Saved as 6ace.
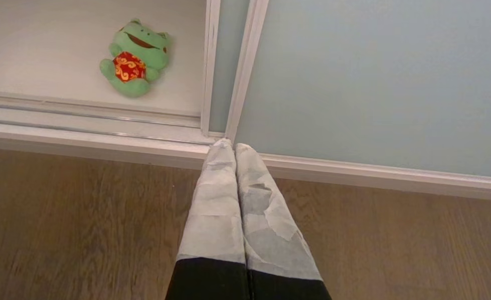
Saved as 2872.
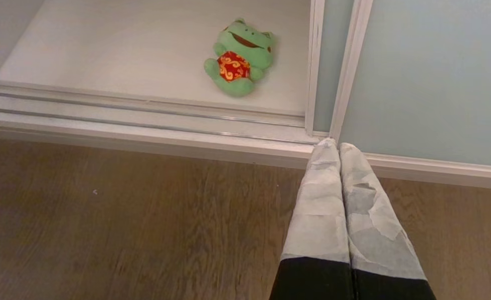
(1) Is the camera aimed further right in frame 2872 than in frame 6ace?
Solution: no
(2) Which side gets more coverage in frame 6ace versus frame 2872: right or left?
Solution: right
